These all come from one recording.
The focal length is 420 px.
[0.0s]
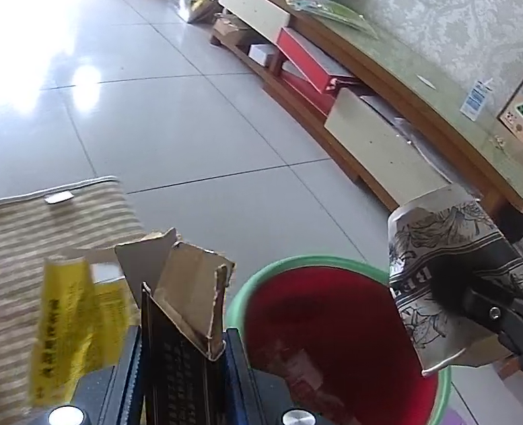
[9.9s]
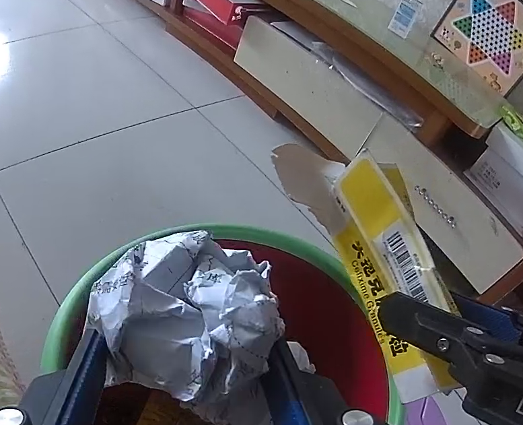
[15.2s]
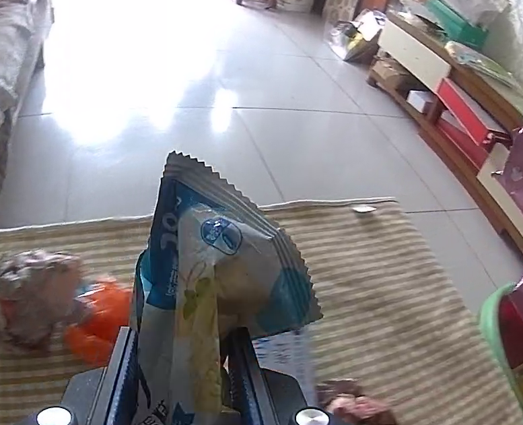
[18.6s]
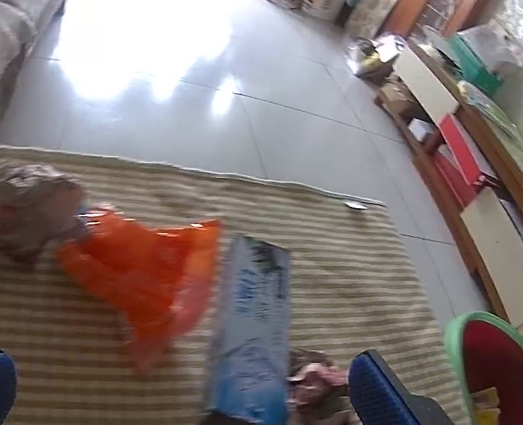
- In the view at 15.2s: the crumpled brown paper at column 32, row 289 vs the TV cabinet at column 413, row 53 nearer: crumpled brown paper
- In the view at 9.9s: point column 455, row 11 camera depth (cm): 103.7
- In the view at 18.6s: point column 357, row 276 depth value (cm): 40.7
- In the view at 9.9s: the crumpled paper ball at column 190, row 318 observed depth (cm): 10.4
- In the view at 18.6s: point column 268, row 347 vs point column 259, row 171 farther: point column 259, row 171
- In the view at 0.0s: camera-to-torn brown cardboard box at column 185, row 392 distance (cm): 9.7
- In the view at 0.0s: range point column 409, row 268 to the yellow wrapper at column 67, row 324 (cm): 21.3
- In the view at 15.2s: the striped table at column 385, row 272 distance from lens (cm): 40.4
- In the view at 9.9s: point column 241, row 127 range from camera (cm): 115.4
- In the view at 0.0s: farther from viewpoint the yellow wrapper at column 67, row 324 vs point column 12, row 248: point column 12, row 248
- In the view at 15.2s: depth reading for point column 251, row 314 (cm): 11.3
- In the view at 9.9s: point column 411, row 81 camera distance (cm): 85.6
